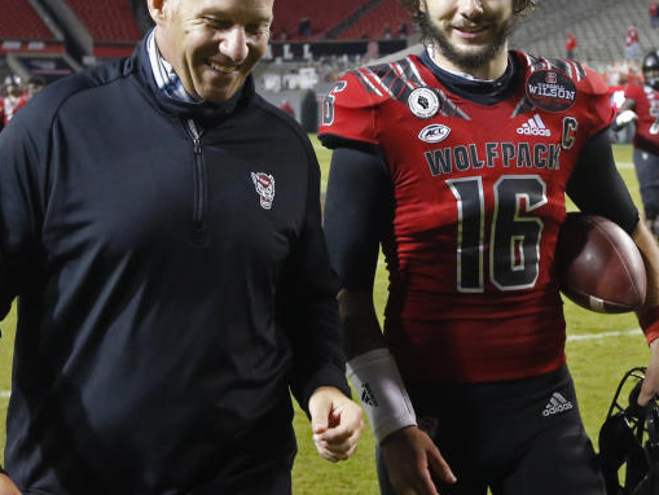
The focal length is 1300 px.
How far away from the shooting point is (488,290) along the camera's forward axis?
2.83 m

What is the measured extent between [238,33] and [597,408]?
16.6 feet

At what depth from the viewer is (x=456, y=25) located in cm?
281

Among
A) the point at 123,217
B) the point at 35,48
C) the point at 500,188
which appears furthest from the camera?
the point at 35,48

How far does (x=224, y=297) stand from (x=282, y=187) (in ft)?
0.84

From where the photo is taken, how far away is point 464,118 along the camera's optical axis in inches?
110

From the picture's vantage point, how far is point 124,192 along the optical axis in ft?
7.33

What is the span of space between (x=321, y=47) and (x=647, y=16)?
15.5m

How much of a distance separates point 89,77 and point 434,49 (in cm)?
87

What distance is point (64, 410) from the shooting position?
2.29 metres

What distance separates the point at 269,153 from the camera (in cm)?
242

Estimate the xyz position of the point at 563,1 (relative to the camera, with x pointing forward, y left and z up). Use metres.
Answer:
(51.38, -9.17, 9.58)

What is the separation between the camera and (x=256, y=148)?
94.2 inches

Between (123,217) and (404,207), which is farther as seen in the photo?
(404,207)

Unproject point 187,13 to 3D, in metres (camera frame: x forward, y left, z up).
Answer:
(2.26, 0.25, 0.40)

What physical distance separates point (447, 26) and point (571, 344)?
616cm

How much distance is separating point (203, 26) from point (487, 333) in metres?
0.98

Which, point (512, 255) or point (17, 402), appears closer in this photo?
point (17, 402)

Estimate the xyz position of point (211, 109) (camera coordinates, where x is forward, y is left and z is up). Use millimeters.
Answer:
(2331, 210, 245)

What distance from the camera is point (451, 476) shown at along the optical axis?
2.62 meters

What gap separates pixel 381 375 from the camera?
2.75 metres

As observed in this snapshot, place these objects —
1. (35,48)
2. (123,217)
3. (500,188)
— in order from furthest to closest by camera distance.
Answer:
(35,48) > (500,188) > (123,217)

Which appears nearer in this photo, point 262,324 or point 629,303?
point 262,324
